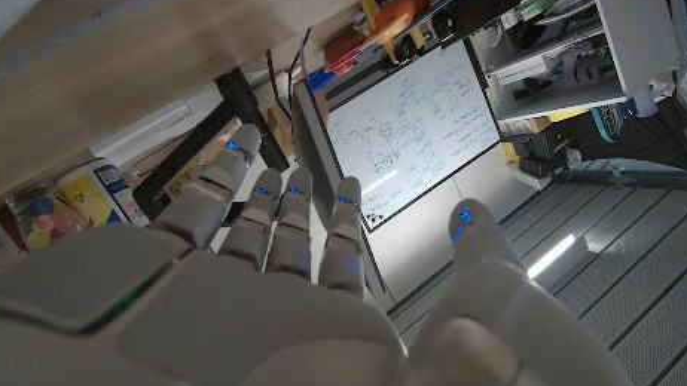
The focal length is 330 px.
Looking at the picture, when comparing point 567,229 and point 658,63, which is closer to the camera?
point 658,63

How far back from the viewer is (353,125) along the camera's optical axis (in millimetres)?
2129

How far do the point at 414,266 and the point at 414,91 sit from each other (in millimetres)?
1243

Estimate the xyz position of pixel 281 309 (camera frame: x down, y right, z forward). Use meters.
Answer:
(0.022, -0.012, 0.066)

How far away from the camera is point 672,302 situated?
1.43 meters

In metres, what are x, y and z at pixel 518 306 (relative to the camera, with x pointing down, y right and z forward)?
(0.019, 0.032, 0.058)

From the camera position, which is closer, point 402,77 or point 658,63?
point 658,63

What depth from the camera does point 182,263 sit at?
69mm

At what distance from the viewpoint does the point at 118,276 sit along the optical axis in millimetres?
62

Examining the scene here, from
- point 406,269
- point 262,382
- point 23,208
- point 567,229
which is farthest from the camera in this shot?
point 406,269

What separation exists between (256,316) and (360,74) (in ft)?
7.15

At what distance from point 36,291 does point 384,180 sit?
7.170 ft

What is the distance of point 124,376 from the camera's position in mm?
51

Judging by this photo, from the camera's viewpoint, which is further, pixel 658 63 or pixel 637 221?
pixel 637 221

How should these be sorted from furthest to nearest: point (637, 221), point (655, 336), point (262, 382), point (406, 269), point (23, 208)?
point (406, 269)
point (637, 221)
point (655, 336)
point (23, 208)
point (262, 382)

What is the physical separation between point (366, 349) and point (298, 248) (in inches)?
2.60

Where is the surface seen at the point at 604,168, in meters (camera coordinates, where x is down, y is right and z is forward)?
(-0.165, 1.908, 2.327)

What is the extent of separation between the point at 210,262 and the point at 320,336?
1.07 inches

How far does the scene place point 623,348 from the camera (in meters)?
1.39

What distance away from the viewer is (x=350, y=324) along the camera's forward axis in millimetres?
67

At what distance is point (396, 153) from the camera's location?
221.8 cm

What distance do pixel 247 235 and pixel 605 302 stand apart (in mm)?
2083

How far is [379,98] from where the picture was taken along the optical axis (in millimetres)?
2156
